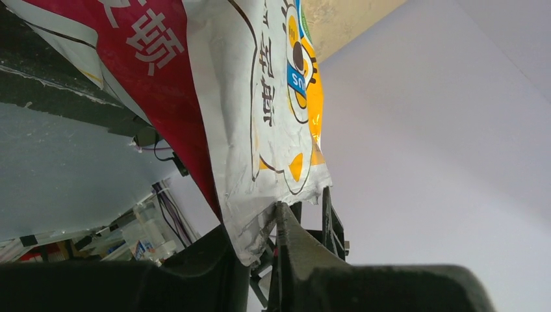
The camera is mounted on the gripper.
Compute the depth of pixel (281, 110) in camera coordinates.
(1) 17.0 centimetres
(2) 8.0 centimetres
(1) 17.0 centimetres
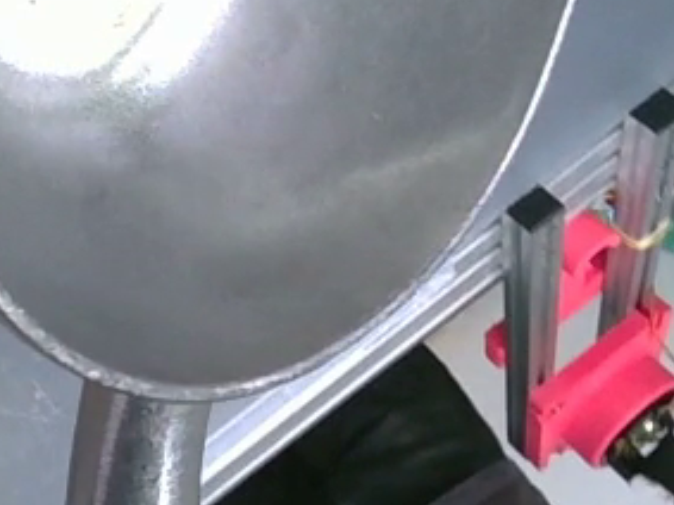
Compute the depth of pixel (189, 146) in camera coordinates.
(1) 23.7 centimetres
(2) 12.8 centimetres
(2) 12.8 centimetres
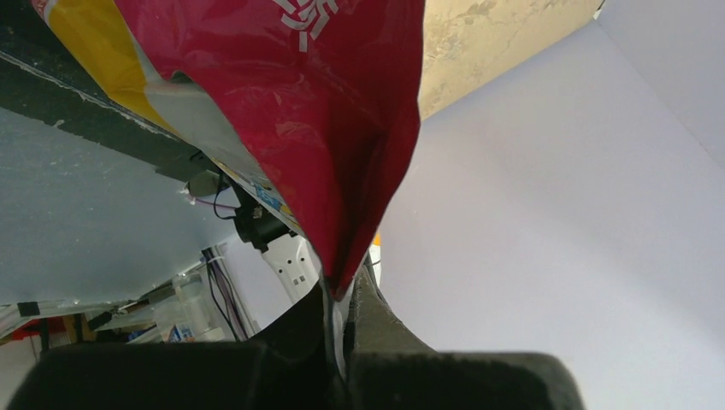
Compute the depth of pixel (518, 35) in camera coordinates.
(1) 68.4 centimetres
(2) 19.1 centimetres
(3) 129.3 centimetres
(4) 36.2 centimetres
(1) 68.4 centimetres
